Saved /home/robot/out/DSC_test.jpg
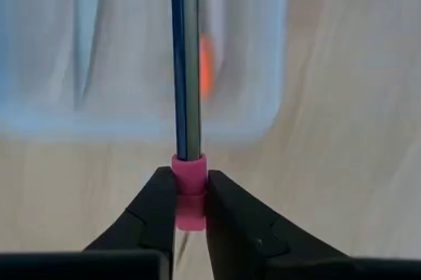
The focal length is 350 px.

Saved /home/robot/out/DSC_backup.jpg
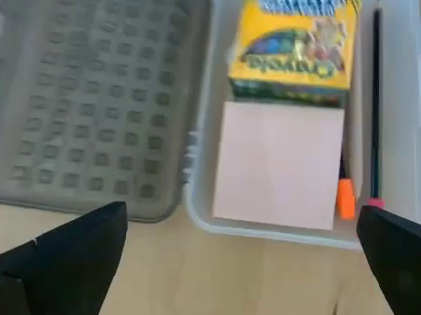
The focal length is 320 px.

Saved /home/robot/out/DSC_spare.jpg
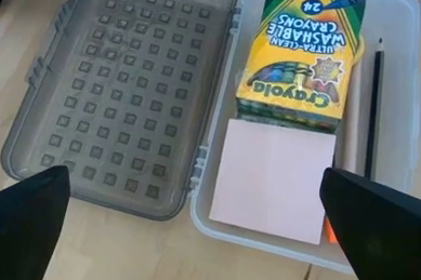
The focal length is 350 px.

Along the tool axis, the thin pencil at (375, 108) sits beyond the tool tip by 16 centimeters.
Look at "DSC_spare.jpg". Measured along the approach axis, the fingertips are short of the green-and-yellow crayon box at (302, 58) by 16 centimeters.
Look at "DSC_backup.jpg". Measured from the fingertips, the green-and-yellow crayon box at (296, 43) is 12 centimeters away.
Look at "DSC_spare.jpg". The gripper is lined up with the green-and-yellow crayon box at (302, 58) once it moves 9 centimeters to the right and 2 centimeters up.
